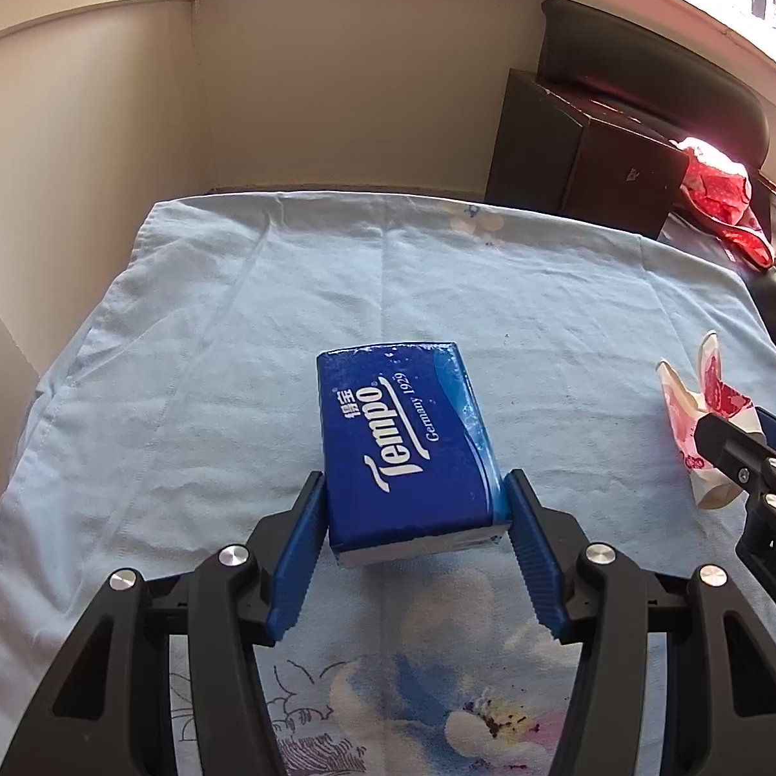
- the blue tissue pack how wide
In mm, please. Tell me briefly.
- The width of the blue tissue pack is 50 mm.
